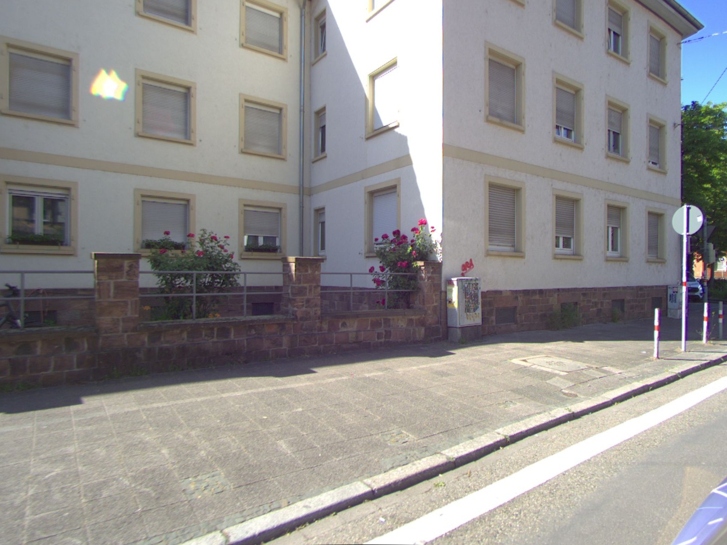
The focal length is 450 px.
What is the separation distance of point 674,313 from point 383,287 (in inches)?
471

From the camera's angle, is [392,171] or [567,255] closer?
[392,171]

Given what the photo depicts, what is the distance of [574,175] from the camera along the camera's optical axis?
12.3 m

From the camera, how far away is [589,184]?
510 inches

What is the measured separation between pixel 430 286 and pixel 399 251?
978 mm

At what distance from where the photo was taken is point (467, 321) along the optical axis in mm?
9346

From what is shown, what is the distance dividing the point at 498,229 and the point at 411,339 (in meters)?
3.70

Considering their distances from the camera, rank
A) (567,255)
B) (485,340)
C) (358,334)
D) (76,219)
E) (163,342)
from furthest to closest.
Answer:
(567,255), (76,219), (485,340), (358,334), (163,342)

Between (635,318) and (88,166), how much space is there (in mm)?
16064

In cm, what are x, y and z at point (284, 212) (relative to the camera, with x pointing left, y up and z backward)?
(243, 178, -1391)

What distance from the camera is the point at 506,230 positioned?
10.9 meters

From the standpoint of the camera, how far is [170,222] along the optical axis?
12230 mm

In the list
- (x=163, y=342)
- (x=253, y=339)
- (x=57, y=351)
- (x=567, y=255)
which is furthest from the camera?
(x=567, y=255)

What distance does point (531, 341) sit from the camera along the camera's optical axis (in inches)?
377

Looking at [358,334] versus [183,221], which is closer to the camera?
[358,334]

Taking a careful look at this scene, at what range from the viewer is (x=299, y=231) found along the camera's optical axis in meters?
14.2

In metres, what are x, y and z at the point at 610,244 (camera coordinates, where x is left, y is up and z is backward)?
(-7.34, 0.81, -13.36)

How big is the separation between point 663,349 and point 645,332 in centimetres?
252

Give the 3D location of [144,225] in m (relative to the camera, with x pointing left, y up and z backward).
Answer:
(5.76, 1.19, -11.88)

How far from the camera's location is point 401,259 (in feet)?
31.2

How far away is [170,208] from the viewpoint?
12236 millimetres

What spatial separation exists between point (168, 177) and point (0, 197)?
3.58m

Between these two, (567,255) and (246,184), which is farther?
(246,184)
